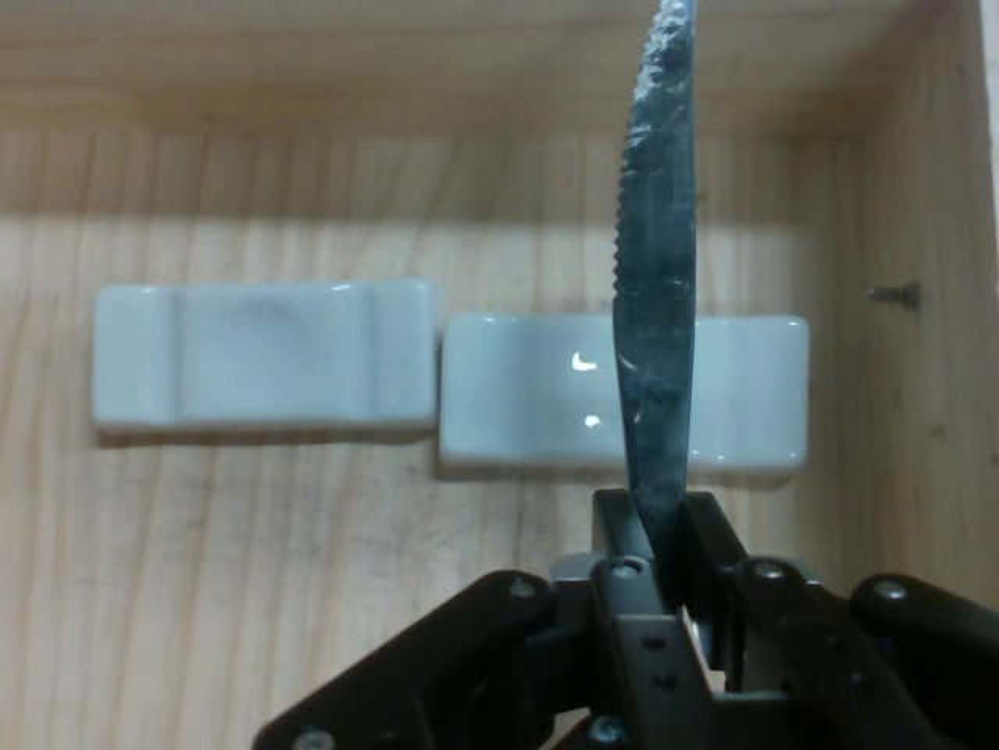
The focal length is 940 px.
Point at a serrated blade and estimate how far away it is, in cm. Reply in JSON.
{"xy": [656, 282], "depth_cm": 16.8}
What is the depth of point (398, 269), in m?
0.309
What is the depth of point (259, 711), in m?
0.280
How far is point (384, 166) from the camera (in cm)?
31.8
